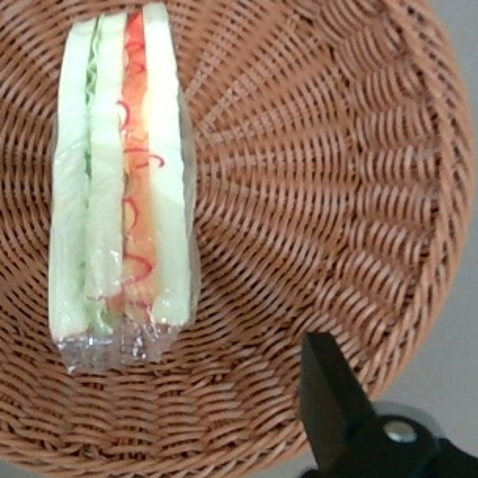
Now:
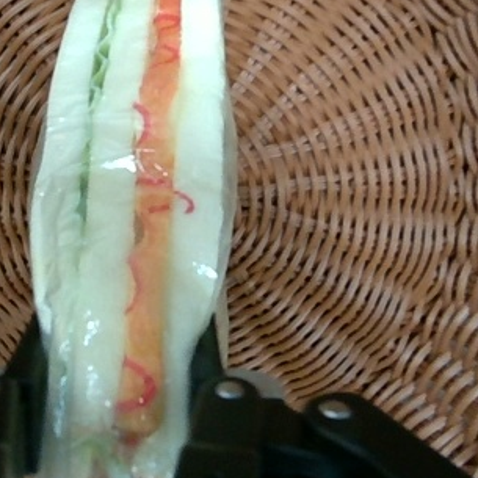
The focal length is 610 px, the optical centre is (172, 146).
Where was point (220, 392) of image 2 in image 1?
on the gripper
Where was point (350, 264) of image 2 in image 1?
[277, 221]
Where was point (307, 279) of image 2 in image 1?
[246, 234]
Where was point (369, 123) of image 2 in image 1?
[285, 116]
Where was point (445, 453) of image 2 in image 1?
[347, 356]
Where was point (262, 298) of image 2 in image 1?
[212, 249]
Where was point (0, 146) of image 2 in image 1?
[14, 139]
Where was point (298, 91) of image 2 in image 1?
[233, 93]
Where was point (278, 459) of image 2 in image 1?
on the gripper
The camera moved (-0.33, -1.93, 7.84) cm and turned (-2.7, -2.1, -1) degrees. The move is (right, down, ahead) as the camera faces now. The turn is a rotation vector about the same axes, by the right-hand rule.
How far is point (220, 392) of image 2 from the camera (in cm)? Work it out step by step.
Match in image 1: it moves with the camera, so can't triangulate
Depth by eye ≈ 11.5 cm
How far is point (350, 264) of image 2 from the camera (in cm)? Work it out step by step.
Match in image 1: (277, 221)
Lens distortion: small
Corrected for the turn = (277, 221) rotated by (2.7, 2.1, 1) degrees = (299, 194)
Disparity in y = 194 - 264 = -70 px
Pixels from centre = 194 - 146 = 48 px
Depth = (focal length · move down - pixels from centre · move ahead) / disparity = (610 · (-1.93) - 48 · 7.84) / (-70) = (-1177.3 - 376.32) / (-70) = -1553.62 / (-70) = 22.2 cm
